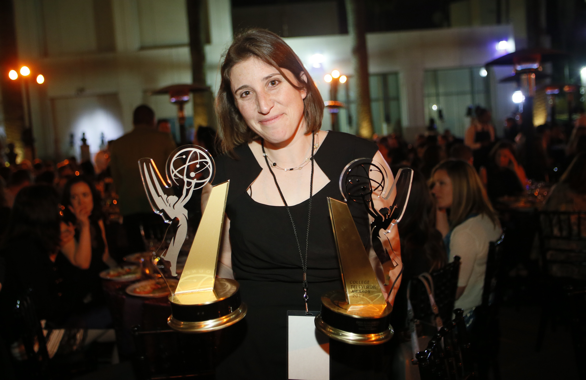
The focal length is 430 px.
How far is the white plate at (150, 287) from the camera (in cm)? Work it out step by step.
Edges: (125, 291), (168, 286)
Real span ~ 23.1 cm
Span in pixels = sqrt((168 - 125)**2 + (291 - 286)**2) = 43 px
Distance from the camera = focal length * real span / span in pixels = 430 * 23.1 / 43 = 231.0 cm
